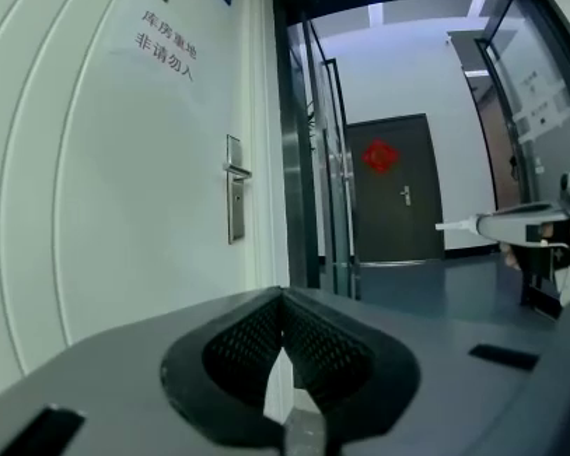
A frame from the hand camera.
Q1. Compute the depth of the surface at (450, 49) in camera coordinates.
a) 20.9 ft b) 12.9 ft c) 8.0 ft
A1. c)

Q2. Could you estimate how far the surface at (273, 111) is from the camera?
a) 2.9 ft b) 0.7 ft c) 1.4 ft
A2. a)

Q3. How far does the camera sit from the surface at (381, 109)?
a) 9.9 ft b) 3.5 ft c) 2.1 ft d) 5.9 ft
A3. a)

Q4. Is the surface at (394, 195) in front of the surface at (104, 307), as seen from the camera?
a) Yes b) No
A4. b)

